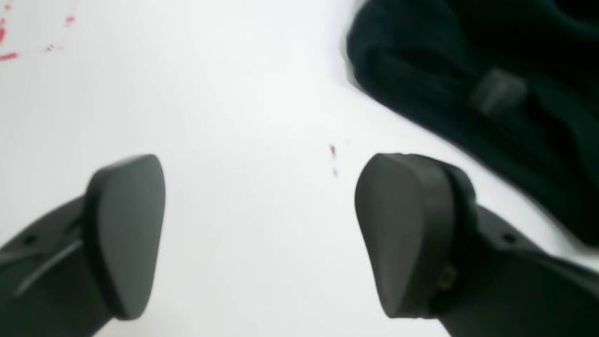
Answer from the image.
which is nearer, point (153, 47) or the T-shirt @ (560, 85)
the T-shirt @ (560, 85)
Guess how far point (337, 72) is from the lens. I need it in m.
0.283 meters
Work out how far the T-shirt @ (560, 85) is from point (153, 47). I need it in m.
0.298 meters
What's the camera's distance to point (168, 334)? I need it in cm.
20.2 centimeters
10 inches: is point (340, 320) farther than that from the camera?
no
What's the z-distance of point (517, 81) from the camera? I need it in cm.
23.0 centimeters
